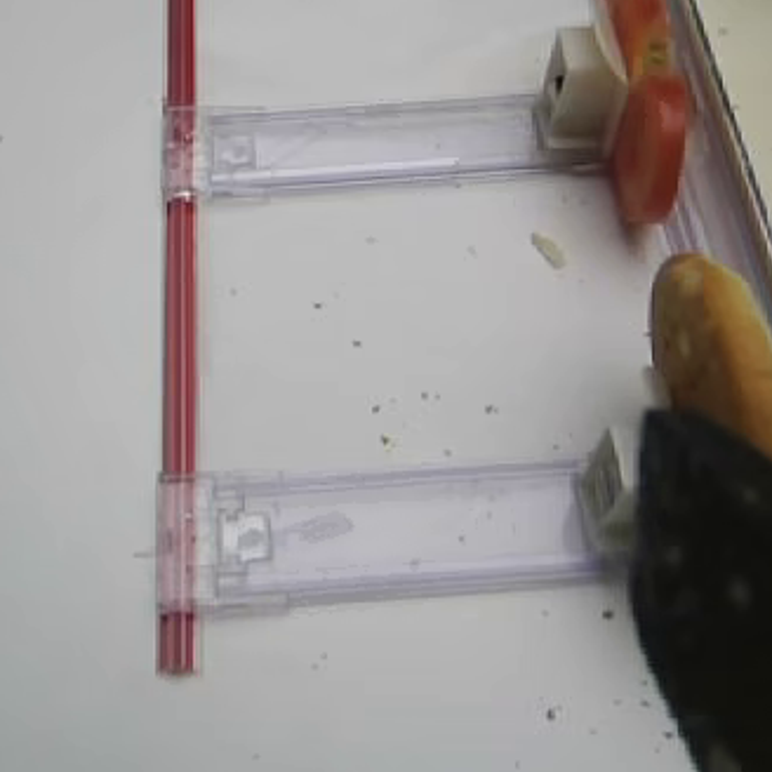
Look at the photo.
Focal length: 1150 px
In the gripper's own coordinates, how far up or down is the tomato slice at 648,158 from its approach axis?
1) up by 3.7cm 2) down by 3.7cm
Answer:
2
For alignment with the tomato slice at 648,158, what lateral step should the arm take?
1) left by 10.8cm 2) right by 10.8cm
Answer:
2
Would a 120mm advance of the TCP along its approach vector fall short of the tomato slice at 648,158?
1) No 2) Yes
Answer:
2
